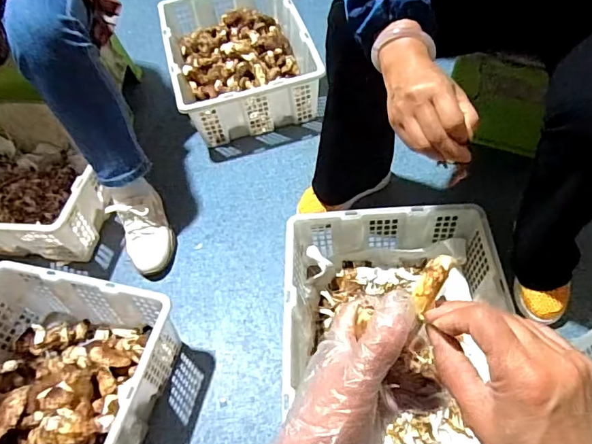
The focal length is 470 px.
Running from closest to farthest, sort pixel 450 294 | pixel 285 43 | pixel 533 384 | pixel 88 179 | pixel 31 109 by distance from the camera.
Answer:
pixel 533 384
pixel 450 294
pixel 88 179
pixel 31 109
pixel 285 43

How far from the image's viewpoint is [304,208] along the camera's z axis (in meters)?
1.03

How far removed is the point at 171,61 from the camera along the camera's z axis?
46.14 inches

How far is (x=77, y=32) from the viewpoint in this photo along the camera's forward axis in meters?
0.80

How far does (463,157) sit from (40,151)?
1.10 metres

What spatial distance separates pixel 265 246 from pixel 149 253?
245 mm

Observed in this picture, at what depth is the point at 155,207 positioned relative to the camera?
1.04 metres

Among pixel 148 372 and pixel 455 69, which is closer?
pixel 148 372

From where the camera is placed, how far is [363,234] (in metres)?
0.89

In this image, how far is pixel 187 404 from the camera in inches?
34.00

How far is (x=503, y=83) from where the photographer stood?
0.88m

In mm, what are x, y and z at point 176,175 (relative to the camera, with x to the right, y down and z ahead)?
(-299, -118, 1181)

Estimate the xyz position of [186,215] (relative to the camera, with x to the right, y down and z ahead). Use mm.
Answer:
(-270, -16, 1163)

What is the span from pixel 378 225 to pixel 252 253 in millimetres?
297

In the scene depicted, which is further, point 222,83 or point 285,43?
point 285,43

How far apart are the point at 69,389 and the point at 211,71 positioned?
0.84 metres

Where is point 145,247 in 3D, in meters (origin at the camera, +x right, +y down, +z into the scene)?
(-0.316, 0.054, 1.001)

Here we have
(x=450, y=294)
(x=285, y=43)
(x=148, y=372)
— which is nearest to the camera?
(x=148, y=372)

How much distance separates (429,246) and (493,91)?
13.18 inches

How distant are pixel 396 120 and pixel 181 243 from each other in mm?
676

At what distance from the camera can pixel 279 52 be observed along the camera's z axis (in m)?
1.29

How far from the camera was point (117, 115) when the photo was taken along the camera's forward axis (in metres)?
0.88

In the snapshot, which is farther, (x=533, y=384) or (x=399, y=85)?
(x=399, y=85)
